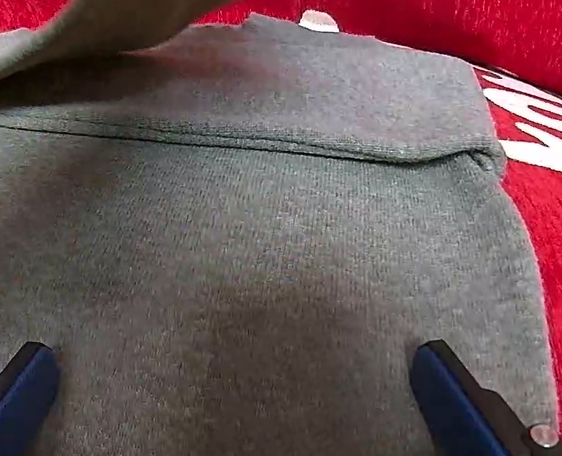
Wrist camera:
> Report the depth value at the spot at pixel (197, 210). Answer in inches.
6.0 in.
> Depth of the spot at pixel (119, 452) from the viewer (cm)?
9.1 cm.
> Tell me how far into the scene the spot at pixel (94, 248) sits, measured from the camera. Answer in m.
0.136 m.
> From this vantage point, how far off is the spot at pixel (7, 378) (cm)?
7.9 cm.
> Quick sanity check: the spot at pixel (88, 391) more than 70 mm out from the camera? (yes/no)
Yes.
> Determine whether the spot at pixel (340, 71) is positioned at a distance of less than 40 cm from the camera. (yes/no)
Yes.
